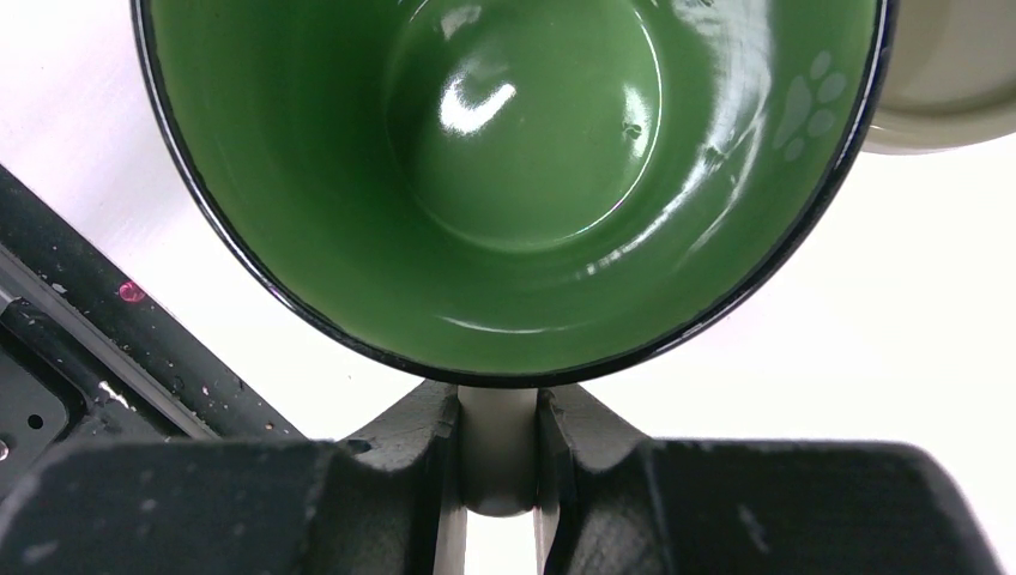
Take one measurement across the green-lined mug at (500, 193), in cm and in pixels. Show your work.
Real size ≈ 9.7 cm
Opposite edges: (193, 193), (833, 193)
Apparent size = 833 - 193 = 640 px
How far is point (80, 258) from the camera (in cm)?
21.2
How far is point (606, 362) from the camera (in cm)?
8.1
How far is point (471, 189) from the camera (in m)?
0.142
